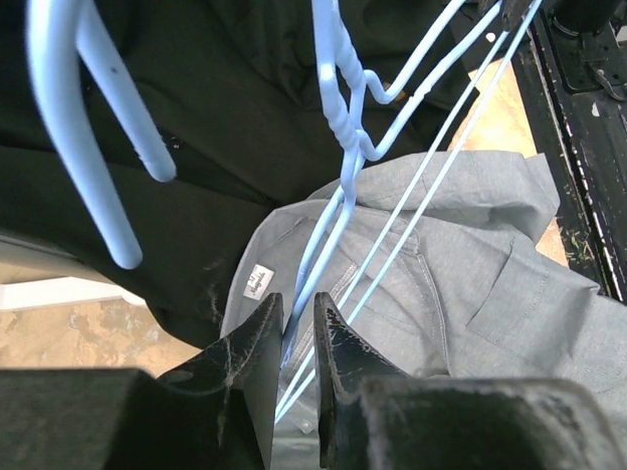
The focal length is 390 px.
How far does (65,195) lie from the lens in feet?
0.998

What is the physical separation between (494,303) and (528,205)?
0.319 feet

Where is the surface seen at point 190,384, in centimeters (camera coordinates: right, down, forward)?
(-2.1, 2.6, 6.8)

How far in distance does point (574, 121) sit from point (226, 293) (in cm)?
44.1

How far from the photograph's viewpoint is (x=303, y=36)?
1.153 ft

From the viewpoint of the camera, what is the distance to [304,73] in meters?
0.379

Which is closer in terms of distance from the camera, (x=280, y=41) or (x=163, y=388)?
(x=163, y=388)

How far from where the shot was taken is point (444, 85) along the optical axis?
394mm

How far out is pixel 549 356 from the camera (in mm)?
329

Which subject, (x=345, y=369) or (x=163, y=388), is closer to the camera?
(x=163, y=388)

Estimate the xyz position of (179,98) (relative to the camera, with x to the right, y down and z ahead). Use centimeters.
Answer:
(-12.2, -12.3, 35.5)

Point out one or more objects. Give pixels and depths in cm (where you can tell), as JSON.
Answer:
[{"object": "hanger", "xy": [348, 181]}, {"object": "blurred pale-blue hook", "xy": [79, 124]}, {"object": "black hanging shirt", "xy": [195, 83], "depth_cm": 36.3}]

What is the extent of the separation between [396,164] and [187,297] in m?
0.232

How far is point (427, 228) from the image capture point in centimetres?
36.7

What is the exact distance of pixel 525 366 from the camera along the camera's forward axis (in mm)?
344

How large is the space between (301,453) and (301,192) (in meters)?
0.250

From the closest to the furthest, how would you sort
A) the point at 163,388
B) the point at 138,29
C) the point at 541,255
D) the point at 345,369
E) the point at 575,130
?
1. the point at 163,388
2. the point at 345,369
3. the point at 138,29
4. the point at 541,255
5. the point at 575,130

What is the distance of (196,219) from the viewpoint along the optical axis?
0.351m
